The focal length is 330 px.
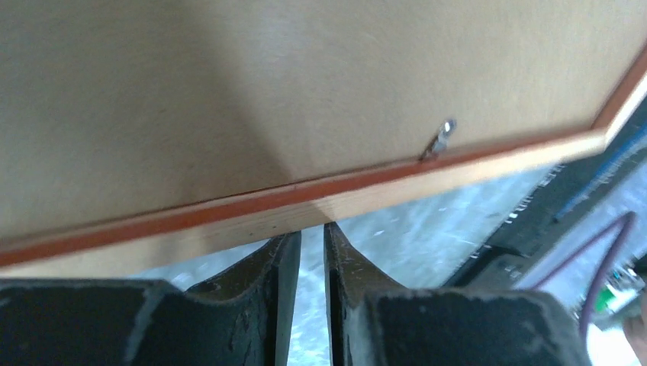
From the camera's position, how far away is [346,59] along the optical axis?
99 mm

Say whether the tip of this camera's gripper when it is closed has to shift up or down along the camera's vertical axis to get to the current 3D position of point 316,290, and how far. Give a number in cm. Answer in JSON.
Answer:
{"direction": "down", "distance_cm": 4.5}

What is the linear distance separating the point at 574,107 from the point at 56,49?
230mm

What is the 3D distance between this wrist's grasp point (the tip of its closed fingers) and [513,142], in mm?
117

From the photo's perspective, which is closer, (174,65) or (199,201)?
(174,65)

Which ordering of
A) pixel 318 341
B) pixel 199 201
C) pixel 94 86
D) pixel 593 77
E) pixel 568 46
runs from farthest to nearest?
pixel 318 341 > pixel 593 77 > pixel 568 46 > pixel 199 201 > pixel 94 86

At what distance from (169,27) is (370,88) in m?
0.061

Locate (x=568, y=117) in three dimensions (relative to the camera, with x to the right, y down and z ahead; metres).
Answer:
(0.141, -0.039, 0.187)

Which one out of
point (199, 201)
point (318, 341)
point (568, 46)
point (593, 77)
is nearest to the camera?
point (199, 201)

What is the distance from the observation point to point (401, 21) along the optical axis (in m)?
0.100

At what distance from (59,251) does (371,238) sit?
0.450 ft

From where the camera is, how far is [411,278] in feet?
0.788

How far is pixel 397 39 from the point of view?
10.3cm

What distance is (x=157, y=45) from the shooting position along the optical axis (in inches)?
3.01

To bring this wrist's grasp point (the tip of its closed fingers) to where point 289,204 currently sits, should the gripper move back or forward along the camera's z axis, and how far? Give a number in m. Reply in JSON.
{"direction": "back", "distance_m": 0.027}

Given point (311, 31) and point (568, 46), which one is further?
point (568, 46)

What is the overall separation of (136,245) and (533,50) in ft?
0.555

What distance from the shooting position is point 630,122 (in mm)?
227

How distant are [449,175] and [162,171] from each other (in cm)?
12.3

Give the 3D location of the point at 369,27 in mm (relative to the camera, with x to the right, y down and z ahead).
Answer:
(14, -47, 98)

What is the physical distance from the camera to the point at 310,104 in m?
0.103

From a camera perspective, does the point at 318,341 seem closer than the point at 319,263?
No

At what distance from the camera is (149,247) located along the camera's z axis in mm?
106

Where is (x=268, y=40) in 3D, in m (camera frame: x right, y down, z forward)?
(-0.014, -0.038, 0.086)

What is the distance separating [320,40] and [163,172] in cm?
6.0

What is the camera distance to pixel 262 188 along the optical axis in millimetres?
118

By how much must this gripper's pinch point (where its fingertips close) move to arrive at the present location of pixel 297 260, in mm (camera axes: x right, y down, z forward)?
(-6, 18, 4)
